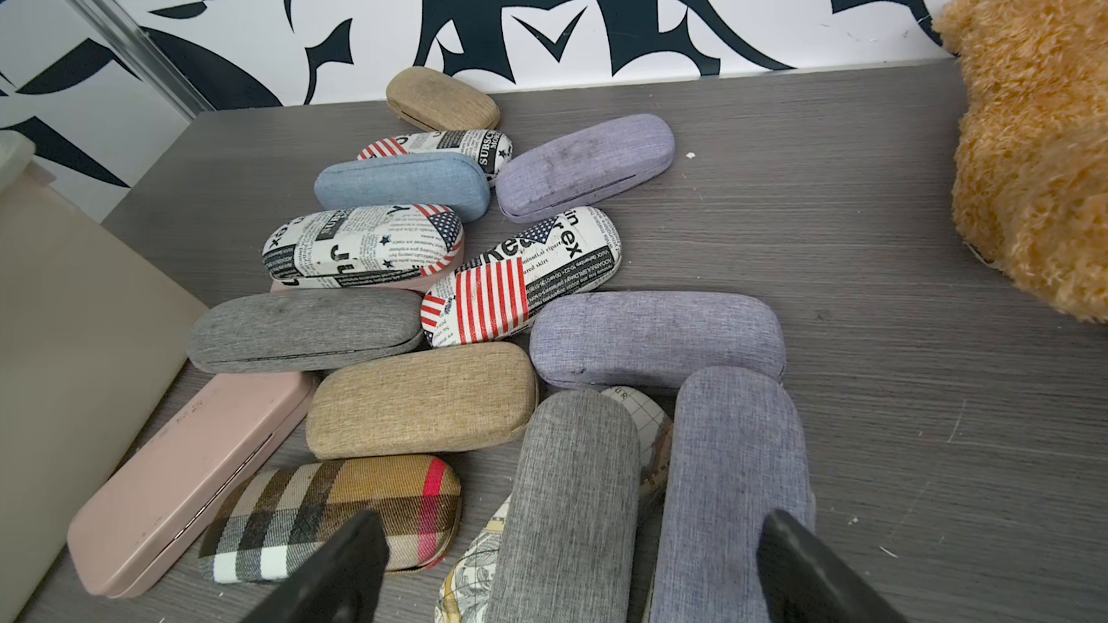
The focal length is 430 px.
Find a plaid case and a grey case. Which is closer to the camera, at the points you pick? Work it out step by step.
Plaid case: at (306, 496), depth ≈ 25.6 cm
Grey case: at (564, 527), depth ≈ 18.4 cm
Comparison: 18.4 < 25.6
Answer: grey case
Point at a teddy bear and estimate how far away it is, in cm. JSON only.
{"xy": [1082, 162], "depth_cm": 15.4}
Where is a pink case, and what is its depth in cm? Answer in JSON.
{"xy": [185, 475], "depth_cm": 28.4}
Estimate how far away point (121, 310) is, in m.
0.309
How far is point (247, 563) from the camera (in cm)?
23.9
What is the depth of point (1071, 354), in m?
0.244
